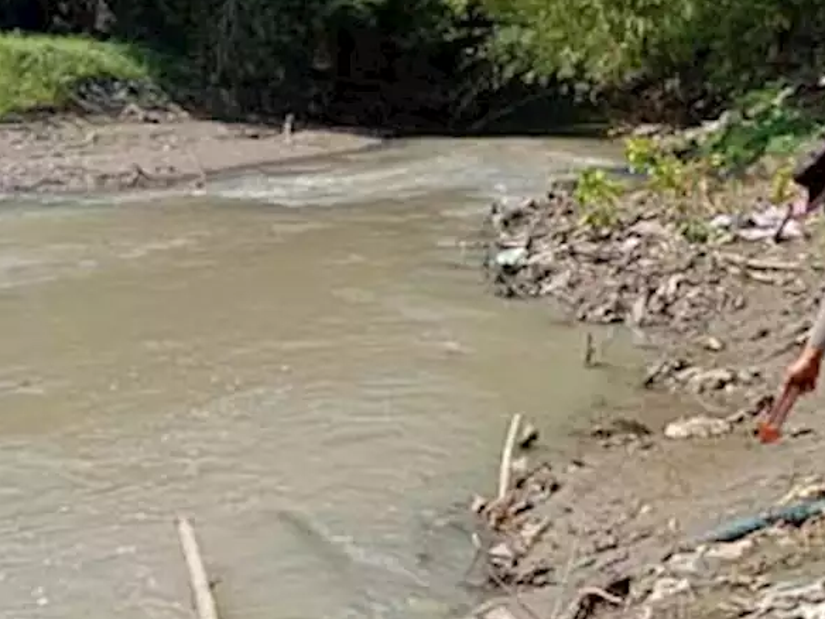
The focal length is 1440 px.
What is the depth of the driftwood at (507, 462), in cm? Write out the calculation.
Edge pixels: (516, 413), (500, 500)
Physical size ≈ 37.2 cm
Apparent size = √((516 − 500)² + (500 − 413)²) = 88 px
Distance = focal length × physical size / apparent size = 1440 × 37.2 / 88 = 608.7 cm
